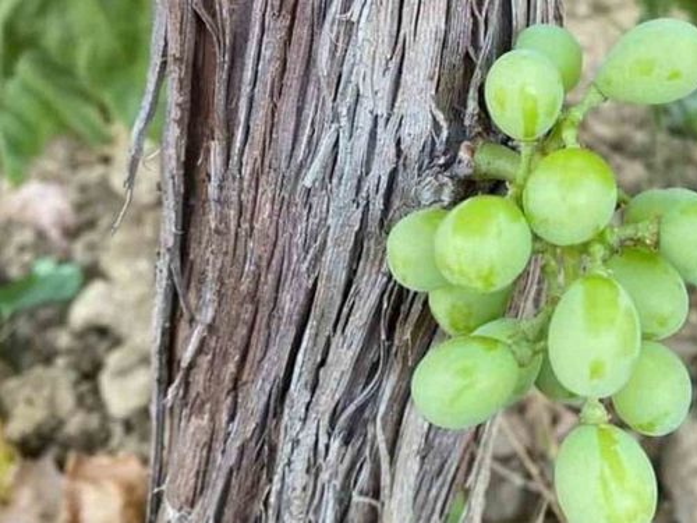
Q: What's the camera-distance offset of the small stone located at (126,381) beyond the grape stem located at (573,120)?
1. 0.407 metres 2. 0.598 metres 3. 0.188 metres 4. 0.277 metres
A: 4
Q: Give the depth of pixel (91,275) relative to the camera.
1. 2.225 metres 2. 0.623 metres 3. 0.329 metres 4. 1.177 metres
A: 2
Q: What depth does the camera see pixel (255,426) at?
1. 0.078 metres 2. 0.166 metres 3. 0.354 metres 4. 0.756 metres
A: 3
Q: Please tell me whether pixel (45,274) or pixel (211,49) is farther from the camera.
1. pixel (211,49) 2. pixel (45,274)
A: 2
Q: Estimate the true distance between the grape stem located at (573,120) and the small stone located at (126,381).
1. 0.640 metres 2. 0.308 metres
A: 2
Q: Please determine how far apart pixel (255,426) and pixel (45,274) are.
1. 0.269 metres 2. 0.470 metres
A: 1
